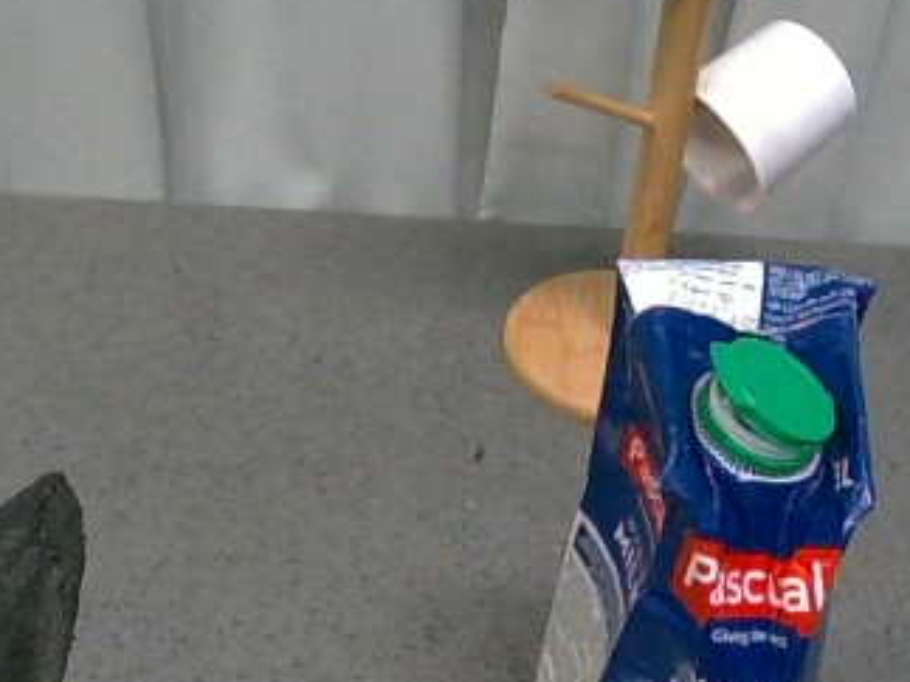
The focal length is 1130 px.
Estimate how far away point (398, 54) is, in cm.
65.4
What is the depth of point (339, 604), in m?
0.45
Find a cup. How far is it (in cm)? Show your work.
Location: (773, 97)
Edge pixels: (692, 172), (828, 46)
Apparent size = √((828 − 692)² + (172 − 46)²) = 185 px
Physical size ≈ 8.6 cm
Depth = focal length × physical size ÷ apparent size = 1130 × 8.6 ÷ 185 = 52.5 cm
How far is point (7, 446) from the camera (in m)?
0.52
